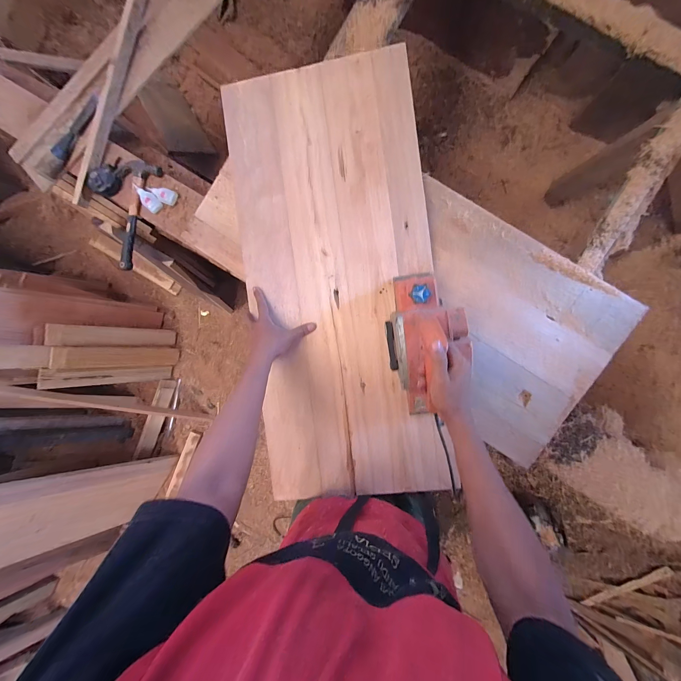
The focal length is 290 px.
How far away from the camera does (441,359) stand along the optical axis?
1.400 feet

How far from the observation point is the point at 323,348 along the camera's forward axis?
62.7 cm

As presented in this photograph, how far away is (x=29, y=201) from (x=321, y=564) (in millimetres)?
2441

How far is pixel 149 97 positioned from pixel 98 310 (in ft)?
3.120

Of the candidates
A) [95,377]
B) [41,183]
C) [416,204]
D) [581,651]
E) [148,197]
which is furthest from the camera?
[95,377]

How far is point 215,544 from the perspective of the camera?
33.0 centimetres

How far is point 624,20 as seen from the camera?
63.1 centimetres

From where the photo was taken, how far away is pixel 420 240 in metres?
0.604

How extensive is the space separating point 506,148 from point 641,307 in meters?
0.929

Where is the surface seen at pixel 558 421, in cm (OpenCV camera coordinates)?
(45.5, 17.0, 61.0)

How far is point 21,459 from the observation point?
1348 mm

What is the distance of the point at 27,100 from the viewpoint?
0.986 m

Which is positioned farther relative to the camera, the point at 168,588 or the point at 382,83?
the point at 382,83

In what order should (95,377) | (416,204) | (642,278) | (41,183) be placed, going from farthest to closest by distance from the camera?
(95,377) > (642,278) > (41,183) > (416,204)

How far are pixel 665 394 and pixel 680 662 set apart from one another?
4.955ft

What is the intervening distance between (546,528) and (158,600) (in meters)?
1.440

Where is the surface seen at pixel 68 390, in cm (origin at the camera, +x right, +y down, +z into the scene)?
(-121.0, 22.3, 130.4)

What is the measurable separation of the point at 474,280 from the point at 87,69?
3.763 feet

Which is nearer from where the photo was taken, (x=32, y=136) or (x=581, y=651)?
(x=581, y=651)

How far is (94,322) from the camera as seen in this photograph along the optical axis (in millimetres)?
1344

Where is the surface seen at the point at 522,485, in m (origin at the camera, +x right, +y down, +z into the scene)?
(0.830, 0.662, 1.335)

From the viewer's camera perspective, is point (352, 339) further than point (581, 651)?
Yes

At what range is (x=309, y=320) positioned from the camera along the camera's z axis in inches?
24.91
